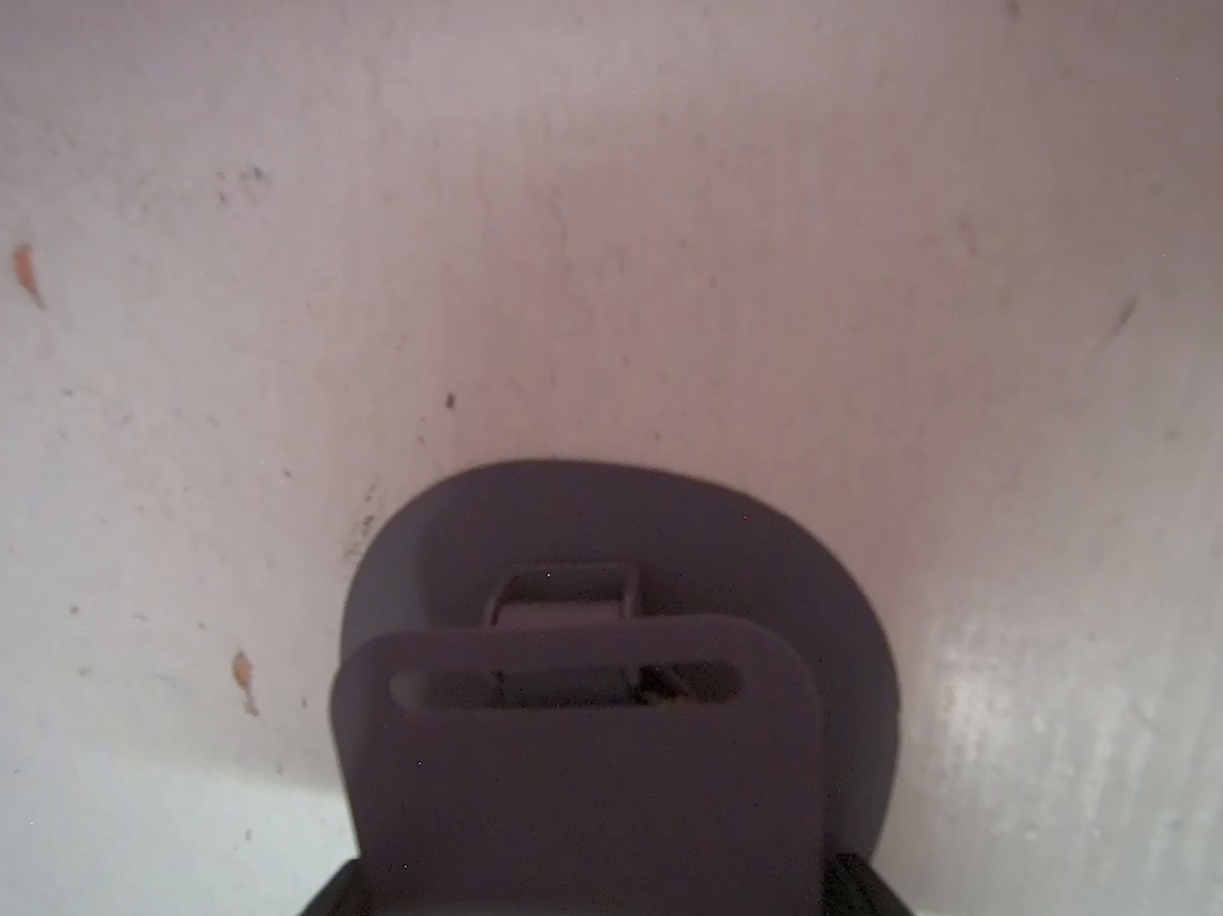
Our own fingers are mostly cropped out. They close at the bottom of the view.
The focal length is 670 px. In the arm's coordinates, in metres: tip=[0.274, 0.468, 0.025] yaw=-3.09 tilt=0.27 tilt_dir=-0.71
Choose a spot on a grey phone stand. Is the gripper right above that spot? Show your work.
Grey phone stand: at (584, 796)
Where the gripper would land: (612, 894)
Offset right in the picture ≈ -0.002 m
Offset up in the picture ≈ 0.022 m
Picture right, in the arm's axes = (cos(yaw), sin(yaw)) = (cos(-3.09), sin(-3.09)) = (-0.999, -0.052)
Picture up, in the arm's axes = (-sin(yaw), cos(yaw)) = (0.052, -0.999)
Move = offset right · picture right + offset up · picture up = -0.002 · (-0.999, -0.052) + 0.022 · (0.052, -0.999) = (0.003, -0.022) m
New position = tip + move = (0.274, 0.468) + (0.003, -0.022) = (0.277, 0.446) m
Distance to move = √(0.003² + (-0.022)²) = 0.022 m
Lined up (within 0.02 m)? 0.022 ≥ 0.02, so no
